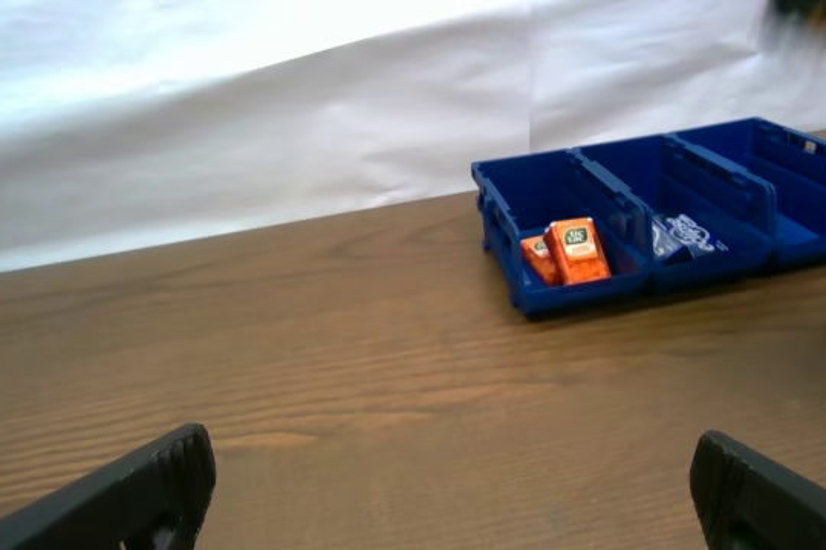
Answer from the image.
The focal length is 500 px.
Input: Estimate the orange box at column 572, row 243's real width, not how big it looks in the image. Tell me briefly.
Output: Roughly 0.038 meters.
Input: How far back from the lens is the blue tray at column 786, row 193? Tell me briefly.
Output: Approximately 0.464 meters.
